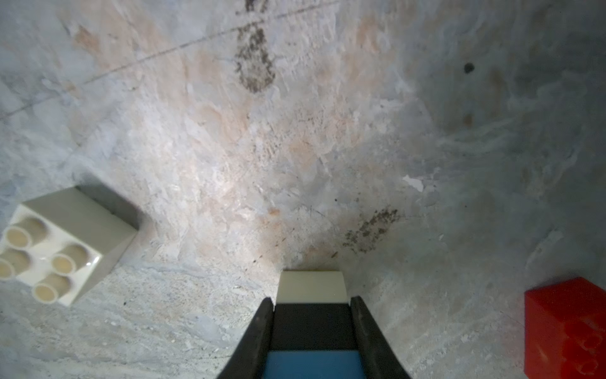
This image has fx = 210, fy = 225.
With respect to the gripper tips, the lateral displacement of the blue brick located at (313, 363) is 0.1 cm to the right.
To touch the cream brick located at (311, 285), the robot must shift its gripper 0.1 cm to the right, 0.5 cm up and 0.7 cm forward.
From where the picture was taken, the blue brick located at (313, 363) is about 6.7 cm away.
